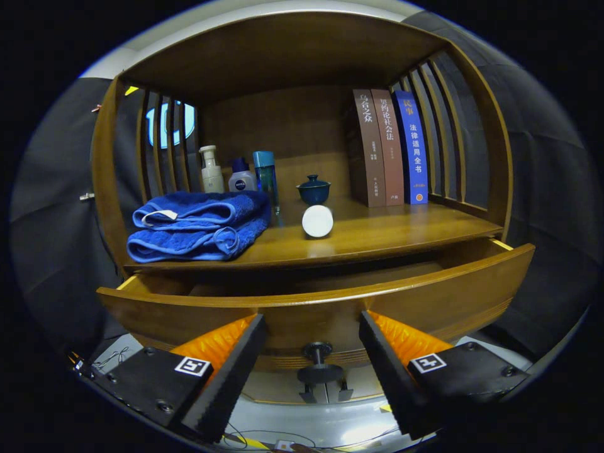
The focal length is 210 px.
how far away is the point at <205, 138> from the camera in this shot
Estimated at 0.506 meters.
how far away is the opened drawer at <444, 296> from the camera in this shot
Estimated at 0.130 meters.
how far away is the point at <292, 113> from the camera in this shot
Estimated at 0.476 meters.
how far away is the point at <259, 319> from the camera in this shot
Estimated at 0.126 meters.
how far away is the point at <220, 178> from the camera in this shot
Estimated at 0.421 meters.
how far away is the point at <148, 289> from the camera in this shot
Estimated at 0.224 meters.
